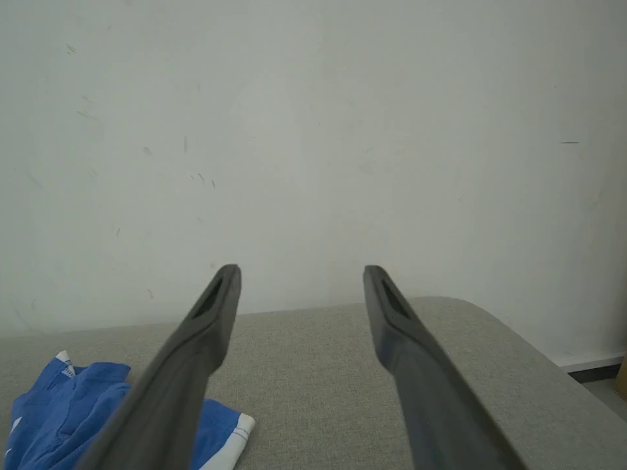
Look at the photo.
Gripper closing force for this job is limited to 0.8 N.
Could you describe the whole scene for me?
A gripper's two dark fingers extend over a grey, fabric-like surface with a rounded far corner. A rumpled blue cloth item with white trim lies at the lower left, partly behind the left finger. Behind it all is a pale wall with small scuffs and marks, and a bit of a brownish object shows at the right edge.

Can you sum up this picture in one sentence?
Two dark gripper fingers reach over a grey surface where a crumpled blue and white piece of fabric lies, with a plain pale wall behind.

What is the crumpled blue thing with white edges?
A piece of cloth, likely a garment

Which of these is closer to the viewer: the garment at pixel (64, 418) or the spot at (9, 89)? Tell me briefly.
Pretty sure it's the garment at pixel (64, 418).

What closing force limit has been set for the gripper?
The gripper's closing force is limited to 0.8 N.

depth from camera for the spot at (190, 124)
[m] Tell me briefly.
Close to 0.486 m.

